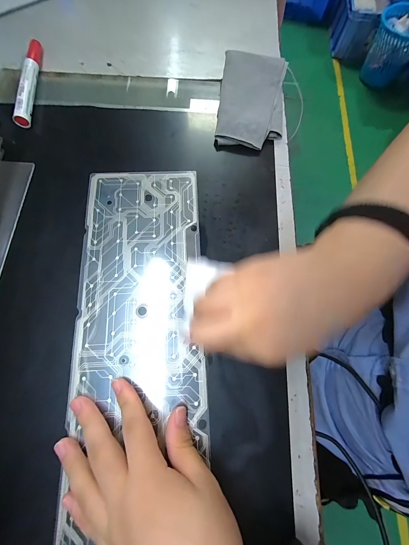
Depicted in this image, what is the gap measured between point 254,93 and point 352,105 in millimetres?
1640

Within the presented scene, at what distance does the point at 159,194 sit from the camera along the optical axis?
0.863 ft

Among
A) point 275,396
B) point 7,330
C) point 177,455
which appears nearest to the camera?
point 177,455

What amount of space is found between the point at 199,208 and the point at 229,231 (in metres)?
0.043

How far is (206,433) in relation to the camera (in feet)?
0.646

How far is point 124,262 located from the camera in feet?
0.783

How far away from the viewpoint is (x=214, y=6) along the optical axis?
0.363 metres

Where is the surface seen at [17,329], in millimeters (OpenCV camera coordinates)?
(-271, 83, 335)

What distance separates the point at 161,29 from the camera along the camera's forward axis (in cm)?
34.7

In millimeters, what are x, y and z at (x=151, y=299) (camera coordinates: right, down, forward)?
(-53, 27, 229)

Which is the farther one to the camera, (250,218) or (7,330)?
(7,330)

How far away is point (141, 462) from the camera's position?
15.9 centimetres

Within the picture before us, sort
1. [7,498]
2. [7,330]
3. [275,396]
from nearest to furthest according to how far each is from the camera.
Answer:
[275,396] < [7,498] < [7,330]

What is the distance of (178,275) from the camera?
0.236m

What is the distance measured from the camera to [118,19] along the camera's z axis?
0.344 m

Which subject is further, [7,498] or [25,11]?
[25,11]

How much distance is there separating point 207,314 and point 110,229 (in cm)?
15.0

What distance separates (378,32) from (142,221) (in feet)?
6.871

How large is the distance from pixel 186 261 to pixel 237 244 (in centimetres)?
5.7

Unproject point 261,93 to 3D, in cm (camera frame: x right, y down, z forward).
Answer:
(7.4, -23.2, 29.9)

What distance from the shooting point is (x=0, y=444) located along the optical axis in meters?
0.263

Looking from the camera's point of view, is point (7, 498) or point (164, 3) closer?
point (7, 498)
